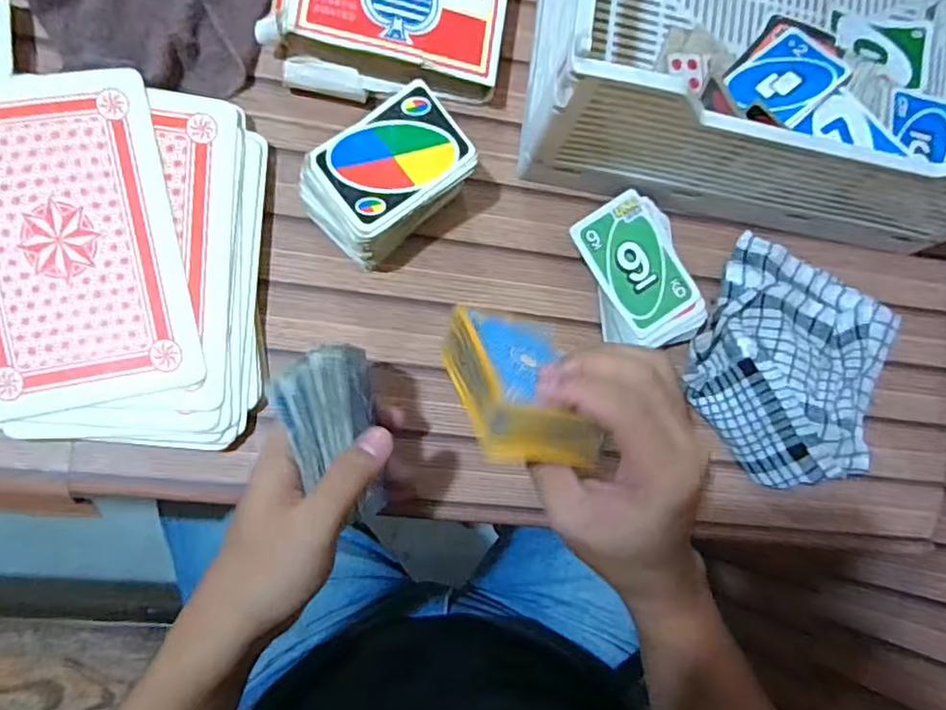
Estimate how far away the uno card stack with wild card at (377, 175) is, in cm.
37.6
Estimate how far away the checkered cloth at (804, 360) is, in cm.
41.4
